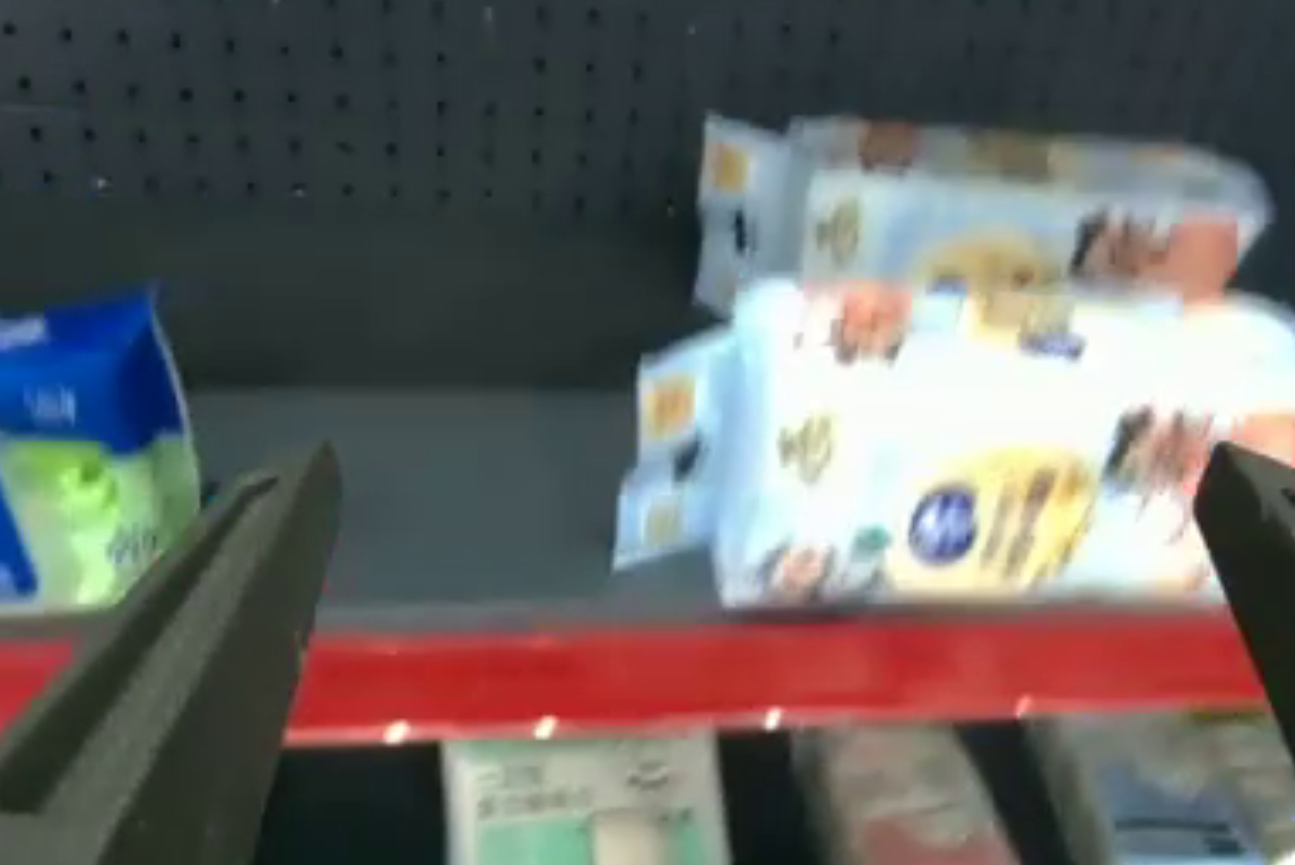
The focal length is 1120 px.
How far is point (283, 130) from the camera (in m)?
0.554
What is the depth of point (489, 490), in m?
0.453
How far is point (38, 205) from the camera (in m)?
0.562
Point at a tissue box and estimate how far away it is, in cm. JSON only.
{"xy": [971, 208], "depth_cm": 47.3}
